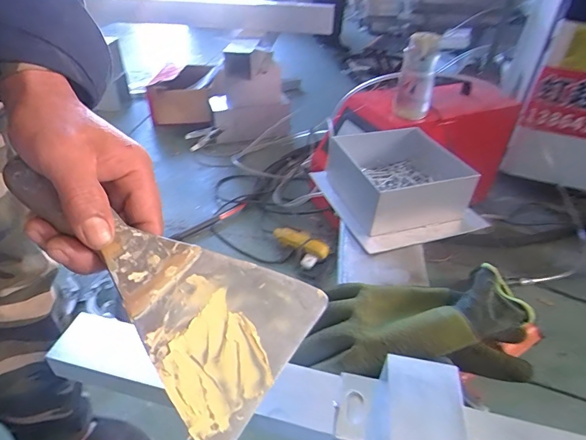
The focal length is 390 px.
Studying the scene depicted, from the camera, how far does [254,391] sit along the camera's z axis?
231 millimetres

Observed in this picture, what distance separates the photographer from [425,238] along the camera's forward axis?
0.527 m

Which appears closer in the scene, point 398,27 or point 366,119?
point 366,119

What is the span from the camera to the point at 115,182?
0.257m

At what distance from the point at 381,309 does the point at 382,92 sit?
87.8cm

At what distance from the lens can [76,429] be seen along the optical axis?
62.3 centimetres

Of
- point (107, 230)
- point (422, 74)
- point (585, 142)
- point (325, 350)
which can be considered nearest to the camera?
point (107, 230)

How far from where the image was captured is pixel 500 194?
55.81 inches

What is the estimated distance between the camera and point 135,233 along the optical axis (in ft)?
0.829

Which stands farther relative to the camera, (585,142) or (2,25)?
(585,142)

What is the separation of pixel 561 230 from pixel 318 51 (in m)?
1.883

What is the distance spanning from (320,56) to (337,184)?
213.7 centimetres

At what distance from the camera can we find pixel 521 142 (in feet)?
3.985

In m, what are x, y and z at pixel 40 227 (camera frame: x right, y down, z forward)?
(-0.156, 0.004, 0.242)

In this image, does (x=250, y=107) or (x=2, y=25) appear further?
(x=250, y=107)

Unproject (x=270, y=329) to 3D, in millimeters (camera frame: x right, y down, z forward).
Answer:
(-15, 69, 249)

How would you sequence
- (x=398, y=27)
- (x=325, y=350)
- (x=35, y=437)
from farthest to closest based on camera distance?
(x=398, y=27), (x=35, y=437), (x=325, y=350)

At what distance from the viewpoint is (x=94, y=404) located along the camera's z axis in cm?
72.0

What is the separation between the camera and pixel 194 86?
167.6cm

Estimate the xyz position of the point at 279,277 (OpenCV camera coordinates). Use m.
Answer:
(-0.009, 0.038, 0.264)

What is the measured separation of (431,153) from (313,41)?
2.185 meters

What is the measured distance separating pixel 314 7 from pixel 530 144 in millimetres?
1040

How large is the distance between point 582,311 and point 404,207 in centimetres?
69.8
